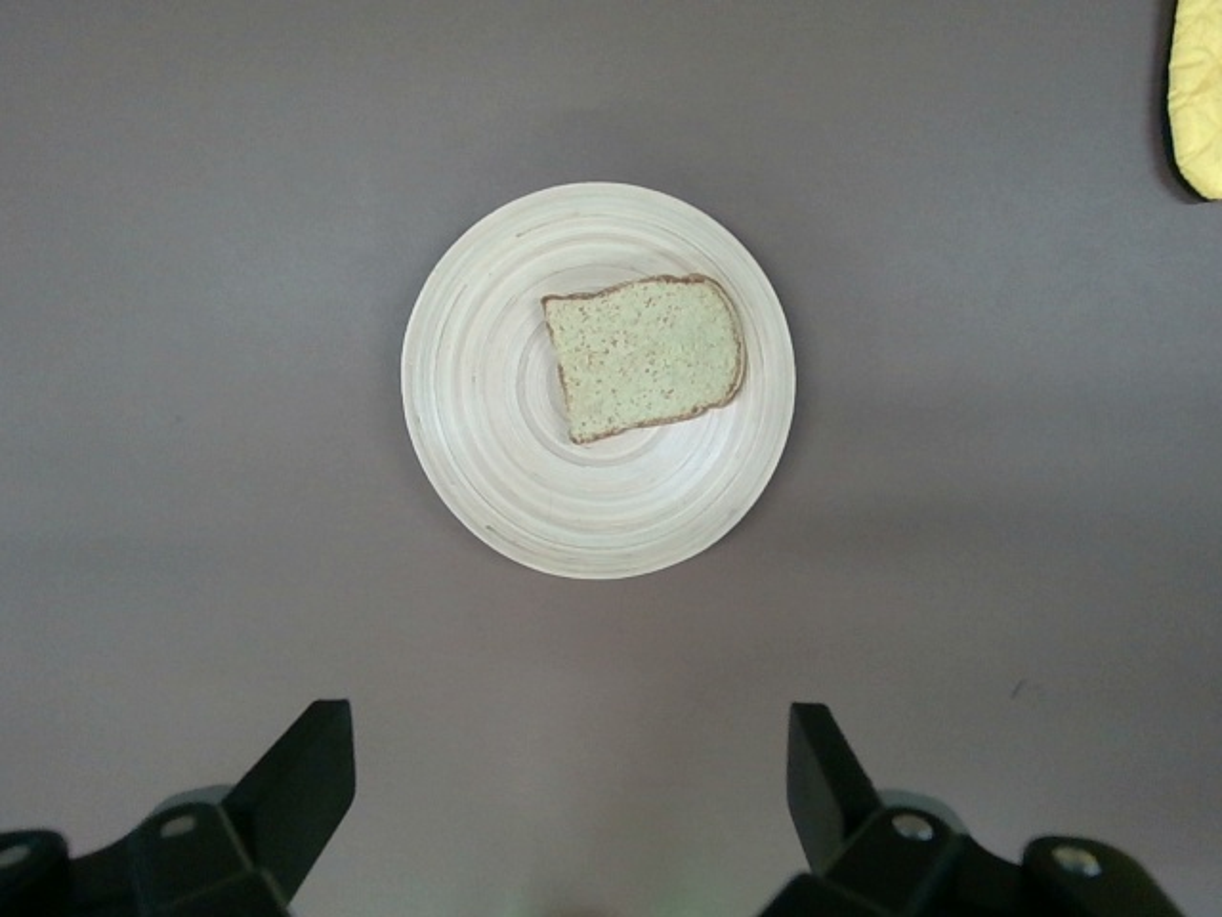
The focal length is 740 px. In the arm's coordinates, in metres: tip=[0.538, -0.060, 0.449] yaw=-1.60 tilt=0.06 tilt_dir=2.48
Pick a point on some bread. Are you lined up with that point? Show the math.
Bread: at (652, 352)
Going straight down, the gripper lands at: (624, 468)
Gap right in the picture ≈ 0.023 m
Gap up in the picture ≈ 0.093 m
Picture right, in the arm's axes = (cos(yaw), sin(yaw)) = (cos(-1.60), sin(-1.60)) = (-0.029, -1.000)
Picture up, in the arm's axes = (-sin(yaw), cos(yaw)) = (1.000, -0.029)
Move = gap right * picture right + gap up * picture up = 0.023 * (-0.029, -1.000) + 0.093 * (1.000, -0.029) = (0.092, -0.026) m
Goal = tip + move = (0.538, -0.060) + (0.092, -0.026) = (0.630, -0.086) m
Length of the move = sqrt(0.092^2 + (-0.026)^2) = 0.096 m
Lined up (within 0.02 m)? 0.096 >= 0.02, so no
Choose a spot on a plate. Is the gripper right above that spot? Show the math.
Plate: at (625, 505)
Going straight down, the gripper lands at: (624, 468)
Gap right in the picture ≈ 0.000 m
Gap up in the picture ≈ -0.029 m
Picture right, in the arm's axes = (cos(yaw), sin(yaw)) = (cos(-1.60), sin(-1.60)) = (-0.029, -1.000)
Picture up, in the arm's axes = (-sin(yaw), cos(yaw)) = (1.000, -0.029)
Move = gap right * picture right + gap up * picture up = 0.000 * (-0.029, -1.000) + (-0.029) * (1.000, -0.029) = (-0.029, 0.001) m
Goal = tip + move = (0.538, -0.060) + (-0.029, 0.001) = (0.509, -0.059) m
Length of the move = sqrt((-0.029)^2 + 0.001^2) = 0.029 m
Lined up (within 0.02 m)? 0.029 >= 0.02, so no
